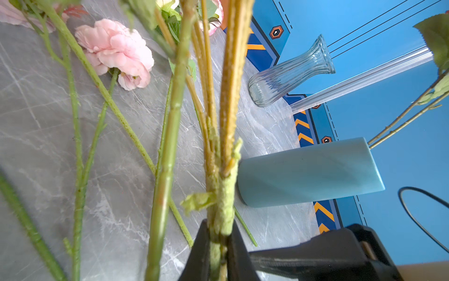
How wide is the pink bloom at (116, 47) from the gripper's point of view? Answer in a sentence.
My estimate is 67mm.
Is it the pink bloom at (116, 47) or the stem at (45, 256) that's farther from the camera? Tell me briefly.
The pink bloom, I'd say.
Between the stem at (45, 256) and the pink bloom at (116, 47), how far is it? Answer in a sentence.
My estimate is 193mm.
